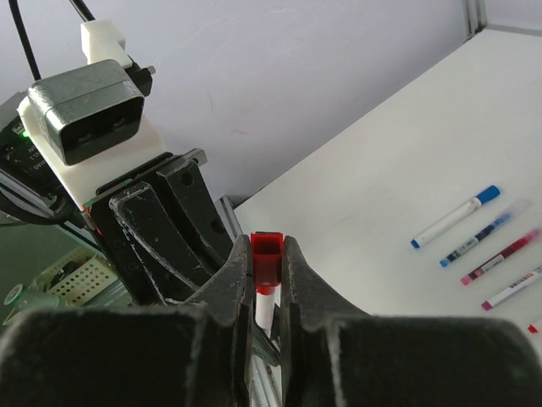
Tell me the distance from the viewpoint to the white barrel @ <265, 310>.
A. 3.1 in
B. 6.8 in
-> B
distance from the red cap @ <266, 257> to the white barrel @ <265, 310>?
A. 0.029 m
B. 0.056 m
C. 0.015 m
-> B
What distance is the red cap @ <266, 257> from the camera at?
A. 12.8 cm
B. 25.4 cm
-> A
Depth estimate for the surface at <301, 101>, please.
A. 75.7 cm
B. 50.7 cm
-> A
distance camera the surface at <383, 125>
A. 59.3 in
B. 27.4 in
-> B
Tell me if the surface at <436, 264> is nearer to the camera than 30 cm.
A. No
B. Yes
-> A
